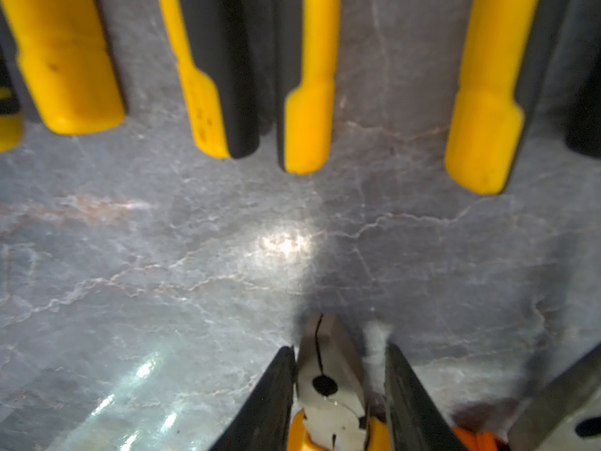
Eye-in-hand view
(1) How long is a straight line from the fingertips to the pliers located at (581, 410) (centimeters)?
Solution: 7.1 cm.
